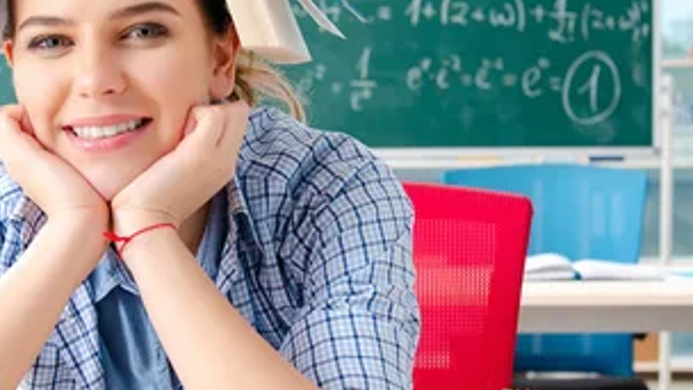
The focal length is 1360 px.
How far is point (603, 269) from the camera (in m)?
2.809
